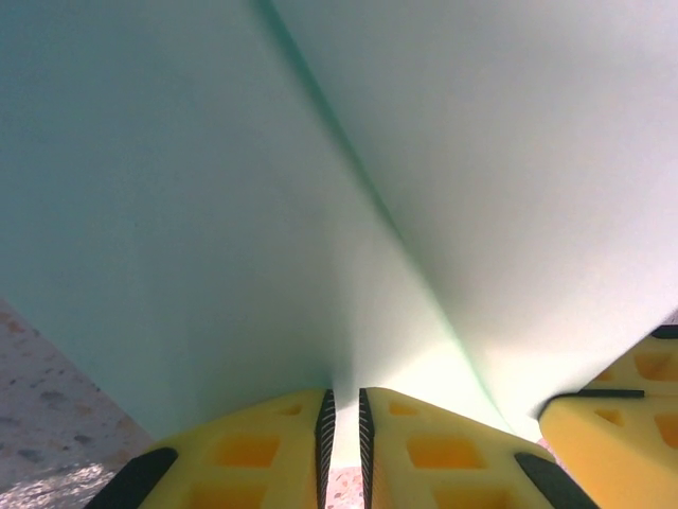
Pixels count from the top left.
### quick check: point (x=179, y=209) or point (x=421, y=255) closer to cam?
point (x=179, y=209)

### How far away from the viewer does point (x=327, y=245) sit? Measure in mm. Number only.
75

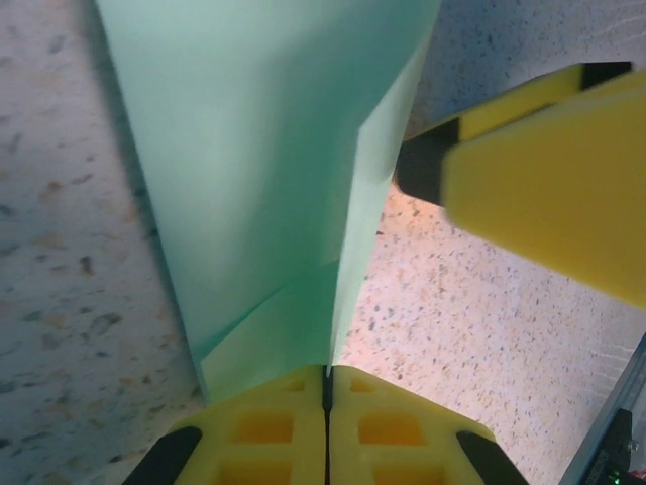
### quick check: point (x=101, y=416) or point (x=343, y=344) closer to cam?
point (x=101, y=416)

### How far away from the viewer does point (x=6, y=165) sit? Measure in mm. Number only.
65

